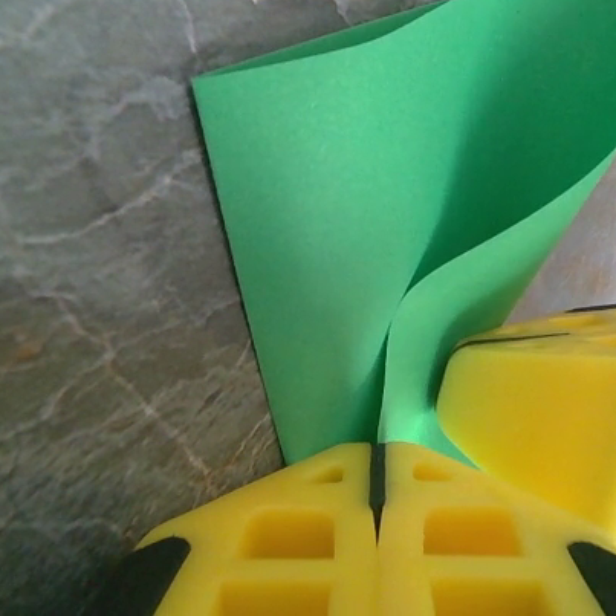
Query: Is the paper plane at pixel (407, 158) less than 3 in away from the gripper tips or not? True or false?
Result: True.
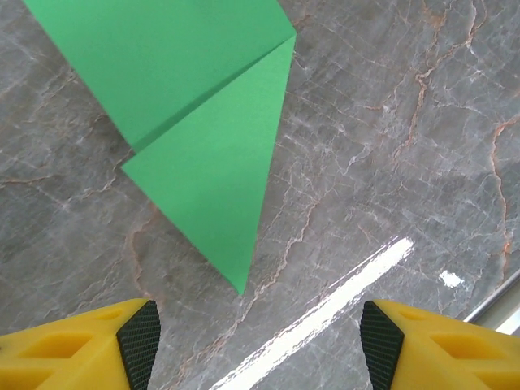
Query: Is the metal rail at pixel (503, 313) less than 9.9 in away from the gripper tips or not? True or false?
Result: True.
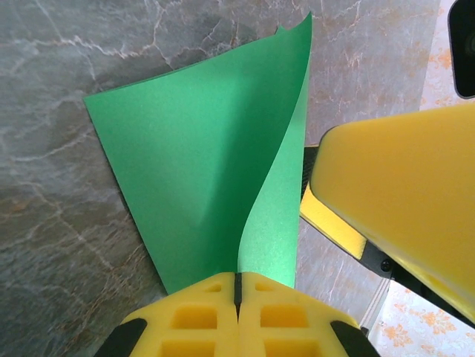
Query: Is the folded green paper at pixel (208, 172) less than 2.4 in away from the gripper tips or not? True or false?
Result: True.
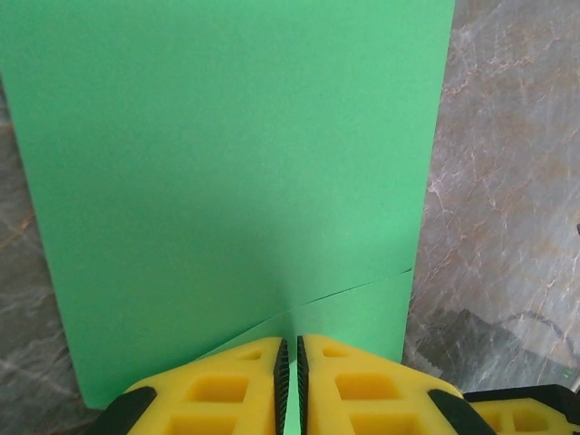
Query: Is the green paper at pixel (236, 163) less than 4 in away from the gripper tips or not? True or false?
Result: True.
